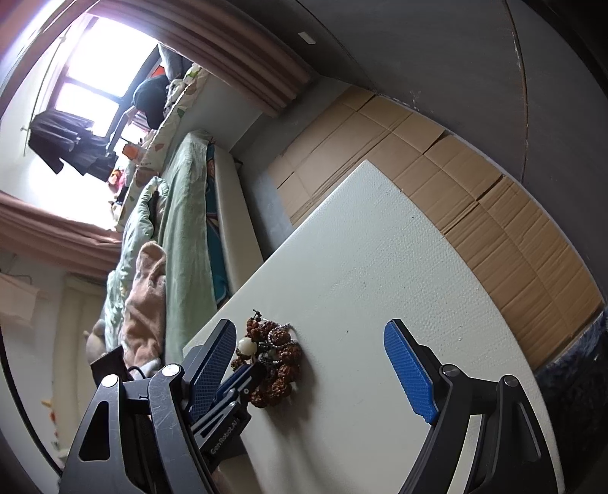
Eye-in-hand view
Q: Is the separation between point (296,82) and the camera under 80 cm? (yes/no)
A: No.
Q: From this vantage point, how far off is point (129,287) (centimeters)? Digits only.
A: 76.1
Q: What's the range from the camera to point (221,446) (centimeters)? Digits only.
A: 11.2
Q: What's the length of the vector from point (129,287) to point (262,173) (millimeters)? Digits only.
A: 910
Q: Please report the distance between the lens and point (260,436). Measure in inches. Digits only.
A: 8.1
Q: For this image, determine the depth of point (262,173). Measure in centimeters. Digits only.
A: 124.2
